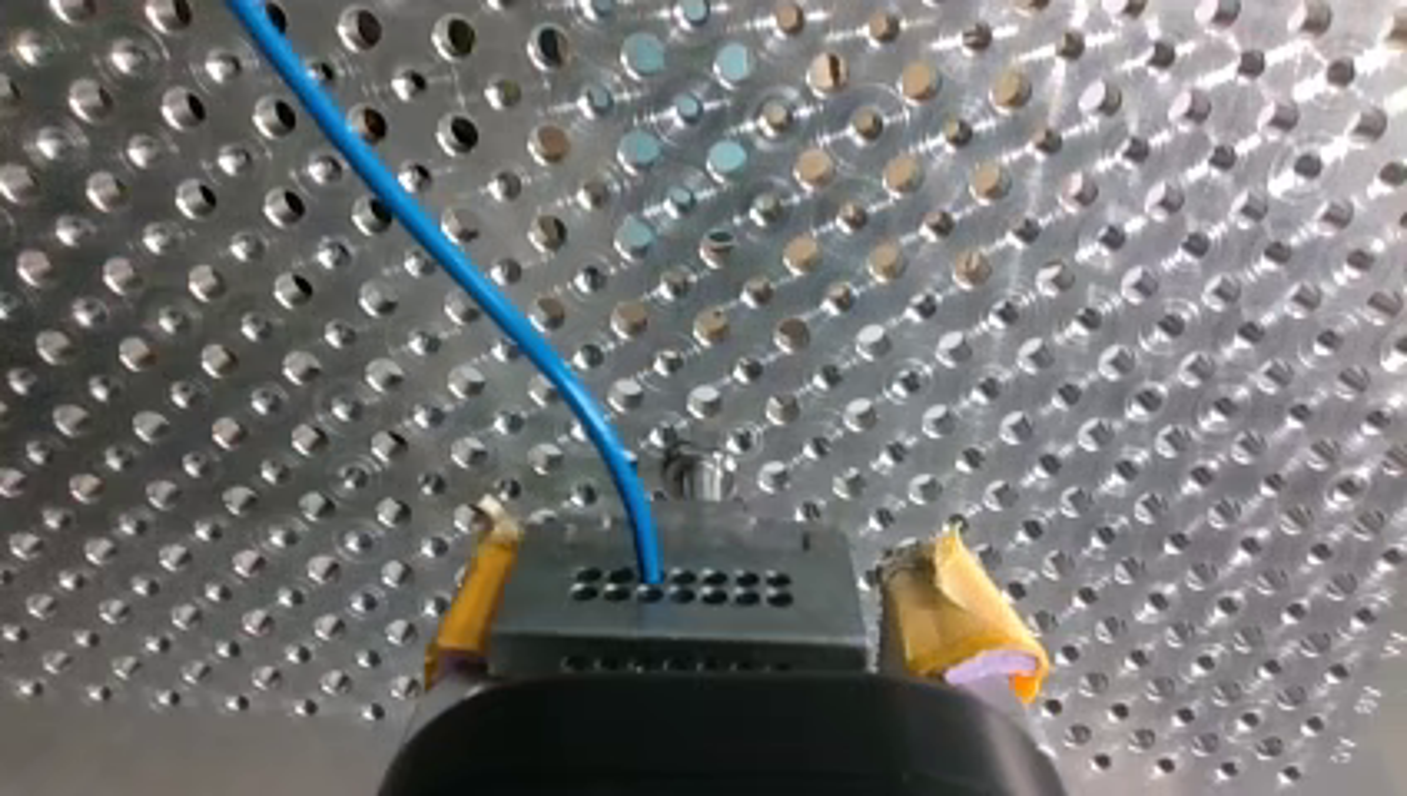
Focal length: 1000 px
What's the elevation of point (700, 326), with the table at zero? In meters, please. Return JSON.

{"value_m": 0.000}

